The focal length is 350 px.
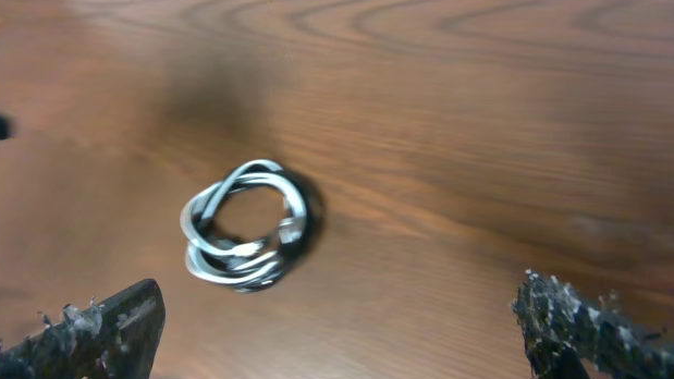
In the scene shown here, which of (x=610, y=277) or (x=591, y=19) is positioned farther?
(x=591, y=19)

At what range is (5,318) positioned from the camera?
38.5cm

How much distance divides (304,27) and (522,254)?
366 millimetres

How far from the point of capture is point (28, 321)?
375mm

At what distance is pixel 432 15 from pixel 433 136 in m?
0.164

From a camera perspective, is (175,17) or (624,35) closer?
(624,35)

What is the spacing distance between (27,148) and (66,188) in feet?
0.442

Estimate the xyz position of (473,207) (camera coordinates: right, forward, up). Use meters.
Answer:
(0.115, 0.300, -0.015)

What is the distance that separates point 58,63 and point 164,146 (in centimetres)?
34.2

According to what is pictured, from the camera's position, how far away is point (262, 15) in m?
0.487

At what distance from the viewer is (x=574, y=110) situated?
0.312m

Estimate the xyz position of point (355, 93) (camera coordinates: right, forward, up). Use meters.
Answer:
(0.020, 0.387, 0.105)

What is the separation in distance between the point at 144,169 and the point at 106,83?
0.666 feet

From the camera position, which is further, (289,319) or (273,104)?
(273,104)

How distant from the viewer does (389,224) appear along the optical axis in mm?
313

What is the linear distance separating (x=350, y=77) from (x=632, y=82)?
262 mm

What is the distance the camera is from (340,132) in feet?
1.213

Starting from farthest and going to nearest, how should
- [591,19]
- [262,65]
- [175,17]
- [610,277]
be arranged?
[175,17], [262,65], [591,19], [610,277]

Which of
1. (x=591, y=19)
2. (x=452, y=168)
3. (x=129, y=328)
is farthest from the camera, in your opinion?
(x=591, y=19)

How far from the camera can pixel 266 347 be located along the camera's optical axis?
297 mm

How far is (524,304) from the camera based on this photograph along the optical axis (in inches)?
3.65

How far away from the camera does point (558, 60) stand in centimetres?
33.7

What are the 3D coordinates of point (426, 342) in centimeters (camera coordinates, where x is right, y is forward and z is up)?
(6.7, 26.7, -11.5)
